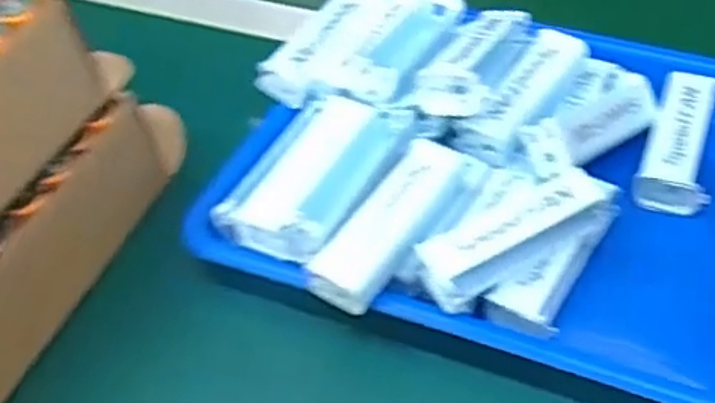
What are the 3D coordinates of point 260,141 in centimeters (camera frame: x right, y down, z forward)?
(-5.8, -3.9, 55.1)

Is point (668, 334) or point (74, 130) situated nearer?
point (668, 334)

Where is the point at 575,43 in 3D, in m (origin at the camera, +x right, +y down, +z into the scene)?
(0.140, -0.102, 0.521)

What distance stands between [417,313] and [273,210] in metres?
0.098

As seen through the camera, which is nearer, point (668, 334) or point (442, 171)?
point (668, 334)

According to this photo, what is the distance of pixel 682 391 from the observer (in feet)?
1.309

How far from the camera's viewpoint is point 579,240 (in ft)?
1.483

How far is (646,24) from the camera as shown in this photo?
1.175 metres

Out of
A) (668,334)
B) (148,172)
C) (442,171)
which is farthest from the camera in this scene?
(148,172)

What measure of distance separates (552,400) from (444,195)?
12.8 cm

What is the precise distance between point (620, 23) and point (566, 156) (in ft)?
2.770

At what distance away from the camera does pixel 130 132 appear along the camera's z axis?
1.723 feet

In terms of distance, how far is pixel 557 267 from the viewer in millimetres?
447

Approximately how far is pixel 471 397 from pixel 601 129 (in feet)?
0.546

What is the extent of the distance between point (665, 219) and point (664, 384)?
110 millimetres

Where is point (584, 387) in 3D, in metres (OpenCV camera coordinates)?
(0.116, 0.095, 0.422)

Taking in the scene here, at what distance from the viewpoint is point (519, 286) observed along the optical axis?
0.446m

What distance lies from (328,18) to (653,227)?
261 mm

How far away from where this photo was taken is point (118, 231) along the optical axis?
1.768 feet

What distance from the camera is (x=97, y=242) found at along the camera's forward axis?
0.521 meters

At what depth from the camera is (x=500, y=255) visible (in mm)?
434

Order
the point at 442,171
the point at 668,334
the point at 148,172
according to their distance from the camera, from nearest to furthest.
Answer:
1. the point at 668,334
2. the point at 442,171
3. the point at 148,172
